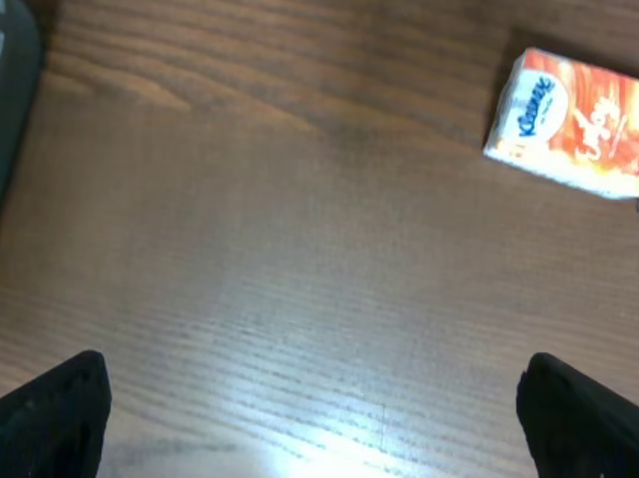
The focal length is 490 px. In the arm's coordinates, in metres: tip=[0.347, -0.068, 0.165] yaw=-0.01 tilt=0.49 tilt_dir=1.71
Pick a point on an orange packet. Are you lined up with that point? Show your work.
Orange packet: at (585, 117)
Going straight down, the gripper lands at: (333, 277)
Error right in the picture ≈ 0.118 m
Error up in the picture ≈ 0.081 m
Picture right, in the arm's axes = (cos(yaw), sin(yaw)) = (cos(-0.01), sin(-0.01)) = (1.000, -0.010)
Picture up, in the arm's axes = (-sin(yaw), cos(yaw)) = (0.010, 1.000)
Move = error right * picture right + error up * picture up = 0.118 * (1.000, -0.010) + 0.081 * (0.010, 1.000) = (0.119, 0.080) m
Target = tip + move = (0.347, -0.068) + (0.119, 0.080) = (0.466, 0.012) m
Length of the move = sqrt(0.119^2 + 0.080^2) = 0.143 m
Lined up (within 0.02 m)? 0.143 >= 0.02, so no
